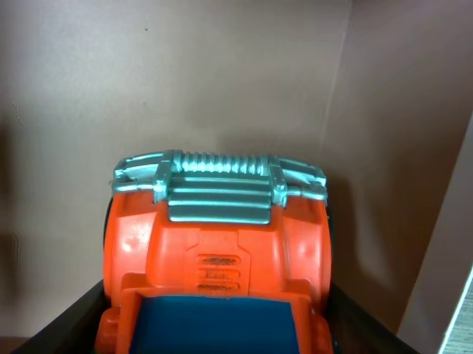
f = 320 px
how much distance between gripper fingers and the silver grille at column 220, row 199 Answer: About 35 mm.
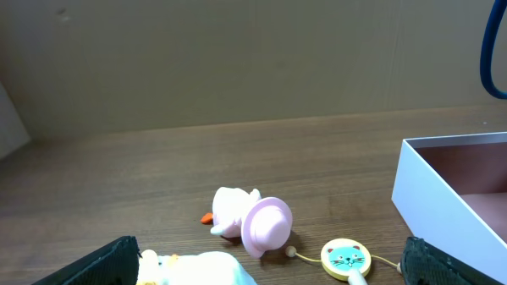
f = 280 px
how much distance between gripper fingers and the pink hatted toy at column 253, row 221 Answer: About 189 mm.
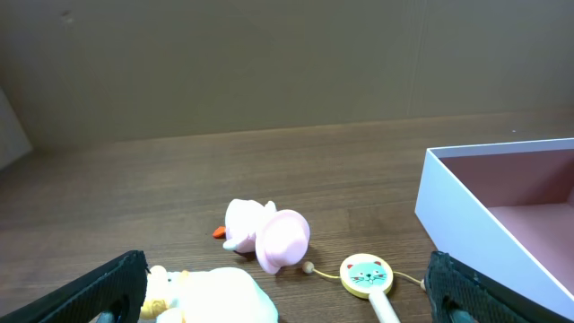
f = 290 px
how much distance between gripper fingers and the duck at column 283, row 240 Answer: About 185 mm.
